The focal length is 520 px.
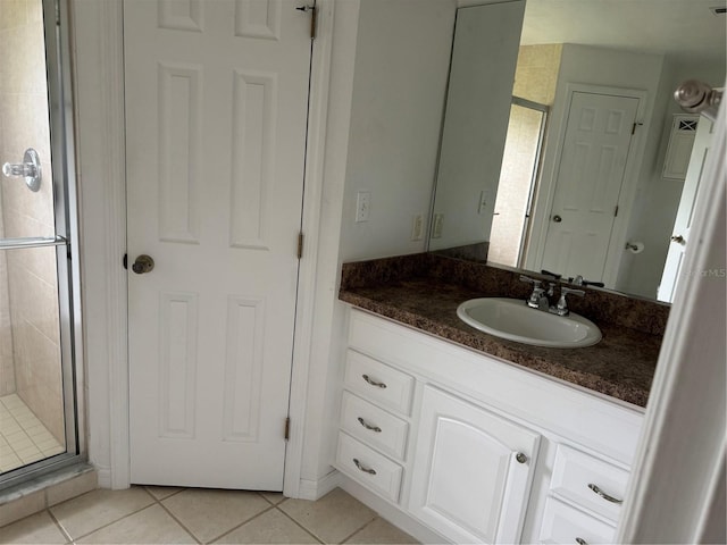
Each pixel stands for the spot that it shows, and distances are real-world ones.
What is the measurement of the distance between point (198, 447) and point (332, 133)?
1.29m

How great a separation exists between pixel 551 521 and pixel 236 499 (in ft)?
3.89

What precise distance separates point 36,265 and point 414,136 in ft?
4.91

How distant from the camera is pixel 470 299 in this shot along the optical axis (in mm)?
1967

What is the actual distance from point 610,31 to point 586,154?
0.41m

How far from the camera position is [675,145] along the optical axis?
1.63 m

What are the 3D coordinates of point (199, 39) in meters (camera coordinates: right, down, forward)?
(-0.52, -0.74, 1.64)

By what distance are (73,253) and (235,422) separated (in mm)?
846

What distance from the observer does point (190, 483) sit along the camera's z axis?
2039 mm

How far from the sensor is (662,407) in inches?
14.2

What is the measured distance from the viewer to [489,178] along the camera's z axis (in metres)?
2.13

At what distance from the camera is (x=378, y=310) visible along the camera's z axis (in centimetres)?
177

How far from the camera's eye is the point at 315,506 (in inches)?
80.0

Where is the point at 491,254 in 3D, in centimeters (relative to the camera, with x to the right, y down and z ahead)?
(52, -7, 211)

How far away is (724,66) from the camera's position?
4.75 ft

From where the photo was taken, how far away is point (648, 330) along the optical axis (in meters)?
1.72

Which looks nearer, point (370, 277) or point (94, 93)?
point (94, 93)

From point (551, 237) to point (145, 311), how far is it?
4.93ft

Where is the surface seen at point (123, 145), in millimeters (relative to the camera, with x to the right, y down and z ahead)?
(-782, -412, 1688)

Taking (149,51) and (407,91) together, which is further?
(407,91)

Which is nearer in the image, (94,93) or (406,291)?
(94,93)
